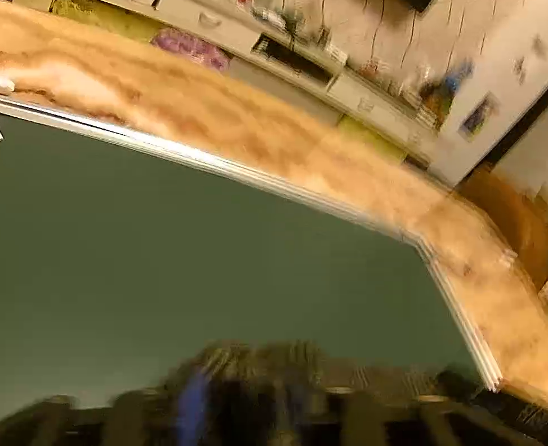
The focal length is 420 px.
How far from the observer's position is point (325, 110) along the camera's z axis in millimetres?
1883

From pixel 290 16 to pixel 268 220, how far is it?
179.4cm

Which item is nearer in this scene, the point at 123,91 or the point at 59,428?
the point at 59,428

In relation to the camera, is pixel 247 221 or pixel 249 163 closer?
pixel 247 221

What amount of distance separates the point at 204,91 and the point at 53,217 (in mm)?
283

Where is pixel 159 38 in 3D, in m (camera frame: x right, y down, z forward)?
(-0.445, -0.756, 1.528)

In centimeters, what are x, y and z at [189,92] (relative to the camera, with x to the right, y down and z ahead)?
(-8.7, -14.0, 42.4)

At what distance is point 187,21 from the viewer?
153.7 cm

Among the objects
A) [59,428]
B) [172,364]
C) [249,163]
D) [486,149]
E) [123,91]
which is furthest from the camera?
[486,149]

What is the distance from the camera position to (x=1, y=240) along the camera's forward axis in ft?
0.573

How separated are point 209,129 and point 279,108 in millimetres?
133

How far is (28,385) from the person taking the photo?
12.9cm

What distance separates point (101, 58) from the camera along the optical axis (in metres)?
0.432

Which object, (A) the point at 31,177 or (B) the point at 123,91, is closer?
(A) the point at 31,177

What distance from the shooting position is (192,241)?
0.226m

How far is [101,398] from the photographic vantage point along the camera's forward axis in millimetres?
138

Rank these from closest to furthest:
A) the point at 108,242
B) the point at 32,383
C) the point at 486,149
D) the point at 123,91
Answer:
1. the point at 32,383
2. the point at 108,242
3. the point at 123,91
4. the point at 486,149

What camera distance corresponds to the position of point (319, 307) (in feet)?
0.731

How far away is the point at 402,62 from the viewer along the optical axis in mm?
1867

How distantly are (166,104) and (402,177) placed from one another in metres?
0.266

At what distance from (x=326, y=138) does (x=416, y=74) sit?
172.0 centimetres

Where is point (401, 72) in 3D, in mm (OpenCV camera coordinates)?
(623, -738, 1878)

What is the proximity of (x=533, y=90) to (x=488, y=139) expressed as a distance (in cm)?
69.6
